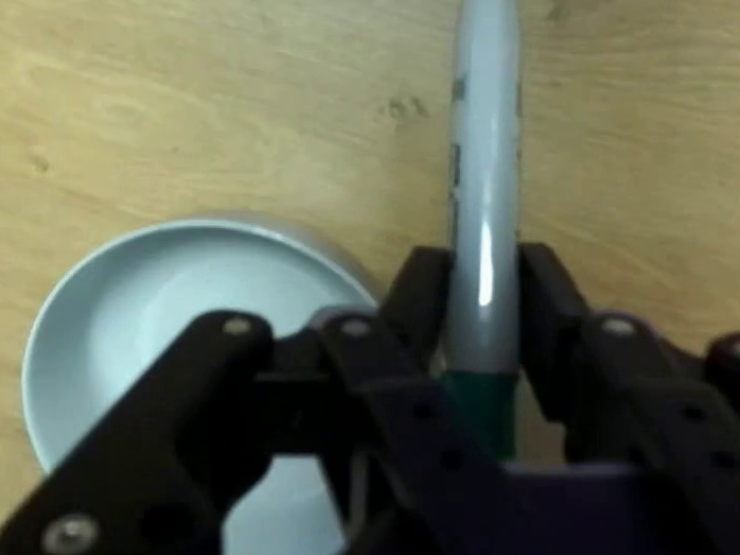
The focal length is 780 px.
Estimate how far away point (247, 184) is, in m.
0.383
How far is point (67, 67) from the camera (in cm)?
38.2
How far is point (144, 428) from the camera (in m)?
0.100
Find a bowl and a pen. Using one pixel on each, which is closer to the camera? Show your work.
Bowl: at (62, 349), depth ≈ 36.9 cm
Pen: at (487, 149), depth ≈ 16.4 cm
Comparison: 16.4 < 36.9
Answer: pen
